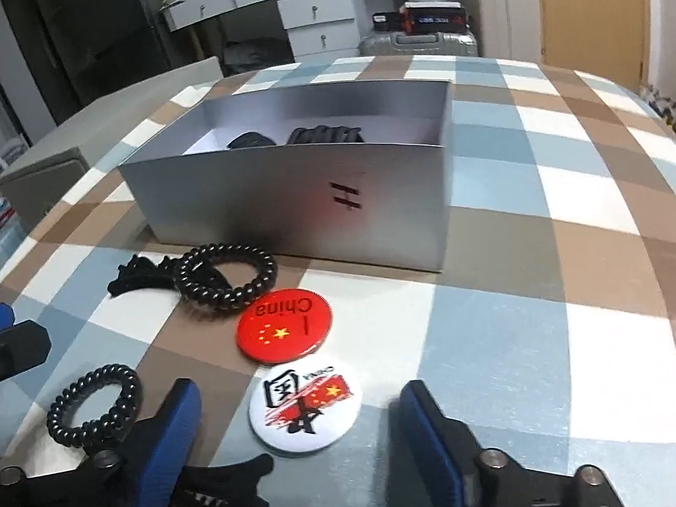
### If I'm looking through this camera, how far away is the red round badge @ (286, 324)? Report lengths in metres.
0.15 metres

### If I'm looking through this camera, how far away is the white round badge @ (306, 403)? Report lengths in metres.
0.13 metres

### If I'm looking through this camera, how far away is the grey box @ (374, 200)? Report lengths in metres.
0.14 metres

